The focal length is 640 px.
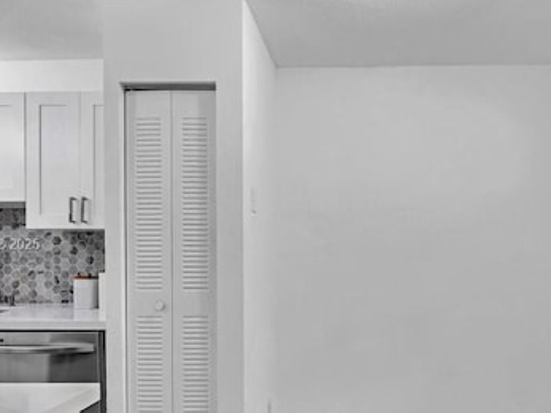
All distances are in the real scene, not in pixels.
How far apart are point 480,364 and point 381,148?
5.08 ft

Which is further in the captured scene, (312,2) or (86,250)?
(86,250)

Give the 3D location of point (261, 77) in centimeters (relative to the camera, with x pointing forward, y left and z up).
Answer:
(366, 7, 72)

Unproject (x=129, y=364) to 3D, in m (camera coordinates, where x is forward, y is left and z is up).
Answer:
(3.09, 0.69, -0.75)

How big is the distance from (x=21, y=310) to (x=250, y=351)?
4.72ft

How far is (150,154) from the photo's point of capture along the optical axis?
313 centimetres

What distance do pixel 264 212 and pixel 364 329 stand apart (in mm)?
1053

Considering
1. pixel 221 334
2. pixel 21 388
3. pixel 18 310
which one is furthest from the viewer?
pixel 18 310

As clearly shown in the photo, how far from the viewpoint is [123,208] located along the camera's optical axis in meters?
3.11

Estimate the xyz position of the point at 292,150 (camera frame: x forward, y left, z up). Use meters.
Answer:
(4.25, -0.12, 0.37)

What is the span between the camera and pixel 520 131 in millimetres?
4050

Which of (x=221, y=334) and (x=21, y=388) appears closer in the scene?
(x=21, y=388)

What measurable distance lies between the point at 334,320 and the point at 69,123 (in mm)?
1978

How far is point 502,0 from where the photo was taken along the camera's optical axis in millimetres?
3047

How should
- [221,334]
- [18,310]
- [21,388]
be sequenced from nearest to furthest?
[21,388]
[221,334]
[18,310]

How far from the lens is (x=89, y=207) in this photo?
373 centimetres

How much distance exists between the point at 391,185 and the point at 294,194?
0.64 meters

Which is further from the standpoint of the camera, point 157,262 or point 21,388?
point 157,262

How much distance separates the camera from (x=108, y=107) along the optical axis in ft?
10.3

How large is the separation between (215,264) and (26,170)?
1417 millimetres

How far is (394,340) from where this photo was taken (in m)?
4.07

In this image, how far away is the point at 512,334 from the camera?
13.0ft

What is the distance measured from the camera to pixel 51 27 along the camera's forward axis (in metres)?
3.57
